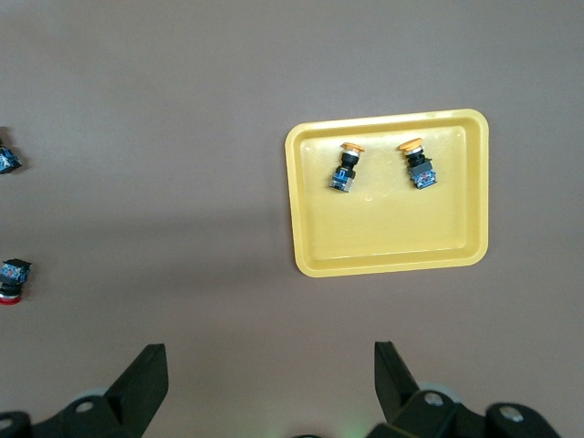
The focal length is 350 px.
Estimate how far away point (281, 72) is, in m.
0.584
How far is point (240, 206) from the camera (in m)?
0.625
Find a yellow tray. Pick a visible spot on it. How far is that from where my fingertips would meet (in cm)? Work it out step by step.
Where the fingertips would meet: at (270, 349), depth ≈ 16.4 cm
Yellow tray: at (388, 225), depth ≈ 62.5 cm
Ahead = object depth - fingertip depth = 62.5 - 16.4 = 46.1 cm
Right of the fingertips ≈ 17.7 cm
Down from the fingertips ≈ -5.0 cm
Straight-line distance = sqrt(ahead^2 + right^2 + down^2) = sqrt(46.1^2 + 17.7^2 + (-5.0)^2) = 49.6 cm
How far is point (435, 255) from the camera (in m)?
0.621
